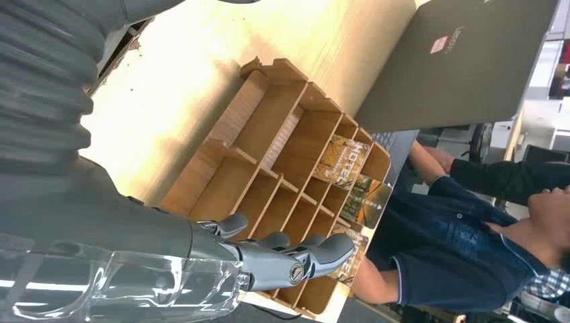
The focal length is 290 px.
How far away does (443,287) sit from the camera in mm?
603

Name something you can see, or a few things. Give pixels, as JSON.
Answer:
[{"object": "rack", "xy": [269, 167]}]
